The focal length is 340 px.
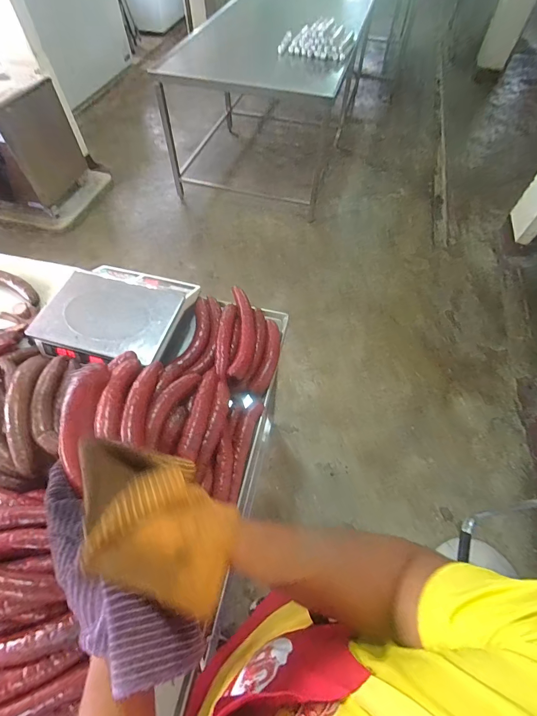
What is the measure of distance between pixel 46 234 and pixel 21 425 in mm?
2216

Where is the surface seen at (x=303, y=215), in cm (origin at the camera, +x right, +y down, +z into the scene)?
(28.3, -114.5, 270.0)

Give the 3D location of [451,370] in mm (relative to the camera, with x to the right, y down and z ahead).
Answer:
(1042, 71, 1915)

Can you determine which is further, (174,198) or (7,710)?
(174,198)

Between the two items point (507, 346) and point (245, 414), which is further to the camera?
point (507, 346)

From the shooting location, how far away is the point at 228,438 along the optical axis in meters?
0.734

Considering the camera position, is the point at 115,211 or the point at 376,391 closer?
the point at 376,391

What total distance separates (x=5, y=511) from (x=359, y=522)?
129.6cm

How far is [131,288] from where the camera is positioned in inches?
35.10

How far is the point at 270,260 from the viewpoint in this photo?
221.0cm

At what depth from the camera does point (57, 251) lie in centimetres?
222.1

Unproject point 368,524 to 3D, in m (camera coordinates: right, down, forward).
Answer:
(0.425, 0.709, 1.432)

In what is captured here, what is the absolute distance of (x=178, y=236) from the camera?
2.347m

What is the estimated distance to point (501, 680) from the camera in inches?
8.68

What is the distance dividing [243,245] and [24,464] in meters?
1.891

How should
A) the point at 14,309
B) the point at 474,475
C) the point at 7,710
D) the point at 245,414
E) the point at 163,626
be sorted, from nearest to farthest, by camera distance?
the point at 163,626 → the point at 7,710 → the point at 245,414 → the point at 14,309 → the point at 474,475

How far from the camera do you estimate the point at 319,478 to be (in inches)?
60.07

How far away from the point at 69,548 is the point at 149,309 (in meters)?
0.609

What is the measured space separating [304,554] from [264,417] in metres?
1.076

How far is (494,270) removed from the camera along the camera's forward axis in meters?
2.298

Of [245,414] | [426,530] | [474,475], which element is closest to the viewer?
[245,414]

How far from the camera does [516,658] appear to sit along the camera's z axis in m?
0.229

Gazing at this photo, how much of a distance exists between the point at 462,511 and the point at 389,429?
0.461 m
